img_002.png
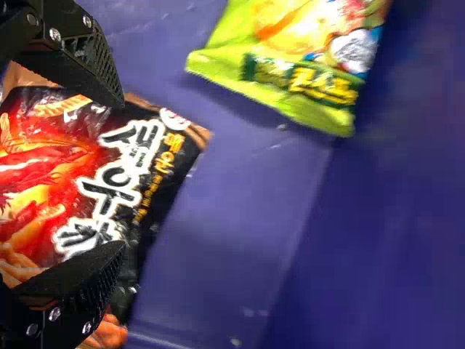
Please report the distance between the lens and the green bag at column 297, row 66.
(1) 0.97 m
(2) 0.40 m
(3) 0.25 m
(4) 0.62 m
(3)
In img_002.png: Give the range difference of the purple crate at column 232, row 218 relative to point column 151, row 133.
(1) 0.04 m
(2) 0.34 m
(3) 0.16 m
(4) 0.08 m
(1)
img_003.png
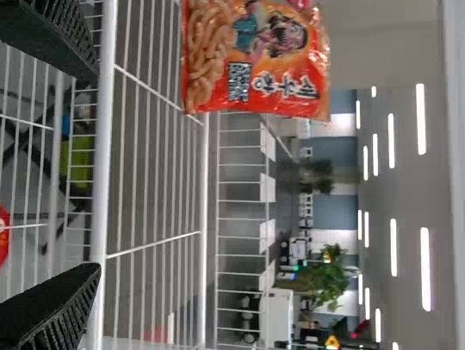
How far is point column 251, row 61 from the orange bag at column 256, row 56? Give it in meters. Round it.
0.01 m
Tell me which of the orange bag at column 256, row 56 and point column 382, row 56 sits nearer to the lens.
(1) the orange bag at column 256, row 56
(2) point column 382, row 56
(1)
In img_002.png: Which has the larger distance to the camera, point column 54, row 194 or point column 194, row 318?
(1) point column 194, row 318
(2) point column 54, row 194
(1)
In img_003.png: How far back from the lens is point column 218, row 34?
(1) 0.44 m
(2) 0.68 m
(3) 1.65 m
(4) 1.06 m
(1)
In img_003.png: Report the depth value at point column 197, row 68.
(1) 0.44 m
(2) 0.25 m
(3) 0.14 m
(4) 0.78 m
(1)
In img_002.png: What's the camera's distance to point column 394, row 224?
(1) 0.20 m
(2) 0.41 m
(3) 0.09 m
(1)
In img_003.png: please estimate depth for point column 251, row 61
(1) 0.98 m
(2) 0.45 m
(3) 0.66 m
(2)
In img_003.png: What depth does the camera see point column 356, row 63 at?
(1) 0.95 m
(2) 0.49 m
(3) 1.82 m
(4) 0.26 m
(3)
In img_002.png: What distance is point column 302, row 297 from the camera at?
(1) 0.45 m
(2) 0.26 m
(2)
